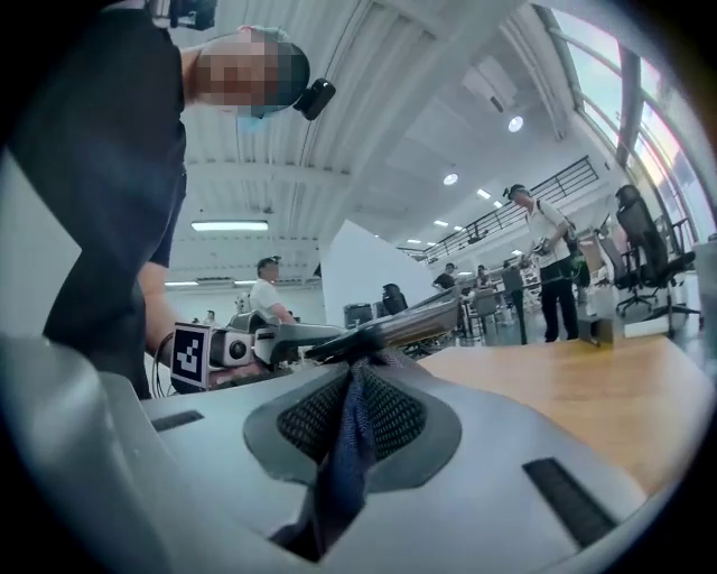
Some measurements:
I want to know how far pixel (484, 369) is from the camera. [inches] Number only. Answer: 19.6
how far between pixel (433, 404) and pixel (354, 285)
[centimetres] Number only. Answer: 371.8
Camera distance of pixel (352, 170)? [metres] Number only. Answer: 1.946
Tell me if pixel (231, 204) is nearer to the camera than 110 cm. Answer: No
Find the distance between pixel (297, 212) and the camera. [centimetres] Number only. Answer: 269.6
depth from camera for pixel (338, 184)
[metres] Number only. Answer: 2.025
